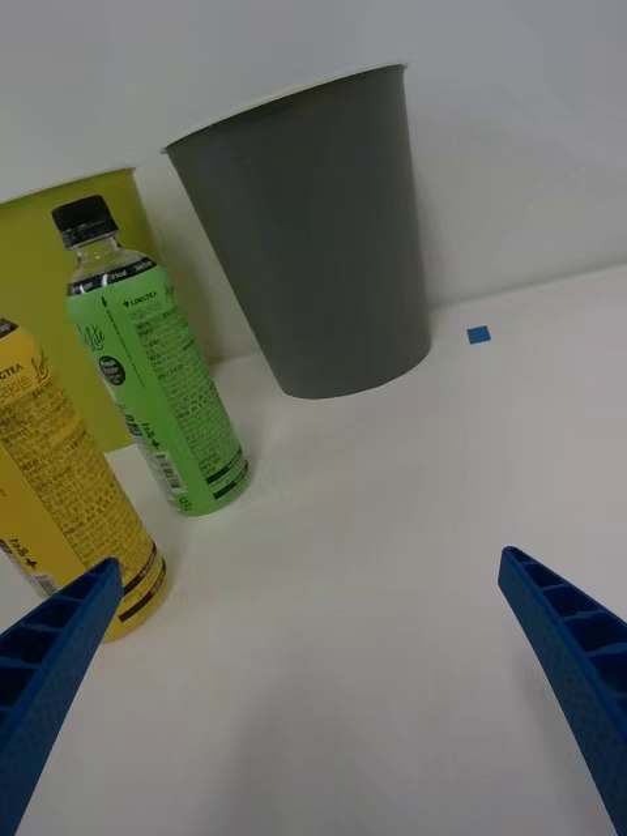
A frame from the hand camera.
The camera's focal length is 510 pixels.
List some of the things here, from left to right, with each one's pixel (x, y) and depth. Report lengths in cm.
1. yellow bottle: [64, 510], 24.0 cm
2. green bottle: [123, 306], 28.7 cm
3. dark gray bin: [305, 200], 36.7 cm
4. small blue square: [476, 335], 48.4 cm

